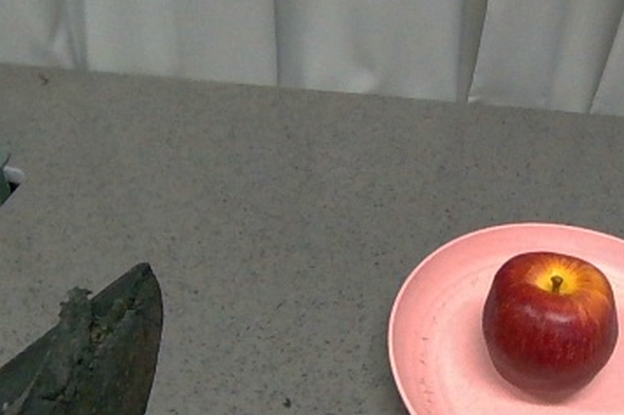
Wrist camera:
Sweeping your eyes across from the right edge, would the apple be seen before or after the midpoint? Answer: before
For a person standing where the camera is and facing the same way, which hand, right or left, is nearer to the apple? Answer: right
